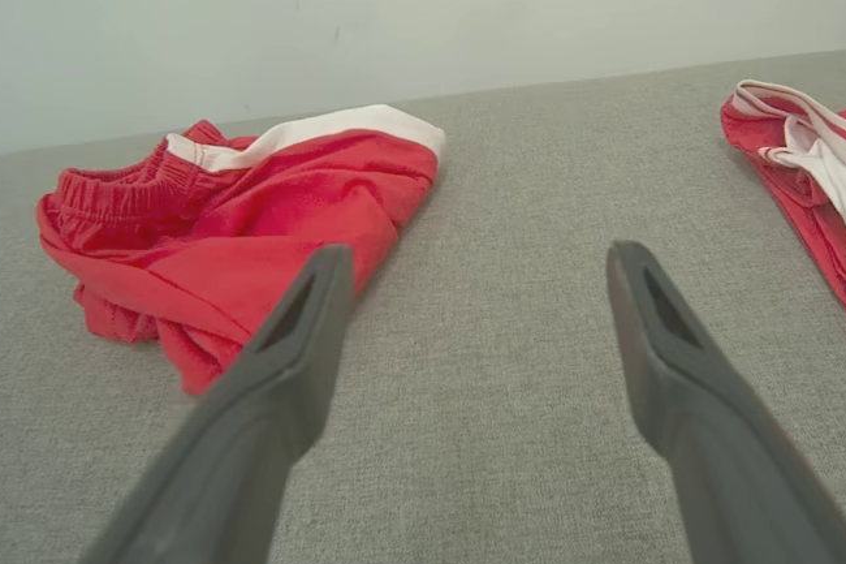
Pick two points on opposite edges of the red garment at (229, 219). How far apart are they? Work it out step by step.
Actual size ≈ 17.6 cm
Endpoints: (84, 313), (399, 111)
Size in pixels = √((399 − 84)² + (313 − 111)²) = 374 px
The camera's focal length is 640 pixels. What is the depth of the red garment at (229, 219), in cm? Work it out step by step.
Depth = focal length × actual size / size in pixels = 640 × 17.6 / 374 = 30.1 cm
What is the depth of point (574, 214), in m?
0.320
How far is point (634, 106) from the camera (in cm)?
42.3
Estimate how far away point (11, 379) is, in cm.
26.1
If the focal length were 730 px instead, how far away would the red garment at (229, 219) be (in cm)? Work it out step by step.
Depth = focal length × actual size / size in pixels = 730 × 17.6 / 374 = 34.4 cm
